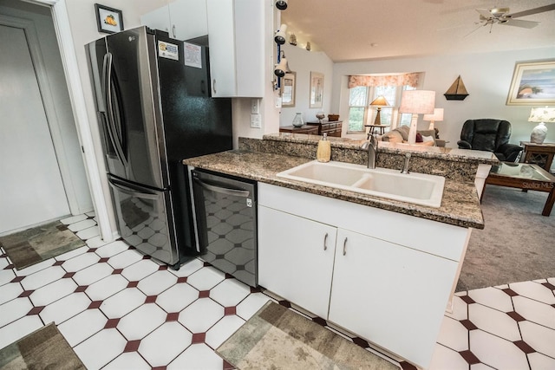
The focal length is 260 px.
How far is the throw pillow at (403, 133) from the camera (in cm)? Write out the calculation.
Endpoints: (394, 129), (407, 140)
Real size ≈ 32.1 cm
Apparent size = √((407 − 394)² + (140 − 129)²) = 17 px
Depth = focal length × real size ÷ apparent size = 260 × 32.1 ÷ 17 = 490.9 cm
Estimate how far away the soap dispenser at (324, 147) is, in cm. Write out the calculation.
Endpoints: (324, 132), (323, 162)
Real size ≈ 20.7 cm
Apparent size = √((324 − 323)² + (162 − 132)²) = 30 px
Depth = focal length × real size ÷ apparent size = 260 × 20.7 ÷ 30 = 179.4 cm
